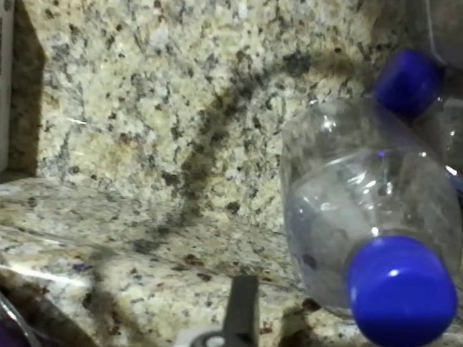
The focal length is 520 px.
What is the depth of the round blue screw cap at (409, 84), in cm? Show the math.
True span ≈ 2.9 cm
Opposite edges: (385, 67), (433, 101)
Span in the image = √((433 − 385)² + (101 − 67)²) = 59 px
Depth = focal length × true span ÷ span in the image = 520 × 2.9 ÷ 59 = 25.6 cm
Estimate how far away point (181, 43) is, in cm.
28.3
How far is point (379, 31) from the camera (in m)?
0.284
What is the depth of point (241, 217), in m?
0.320
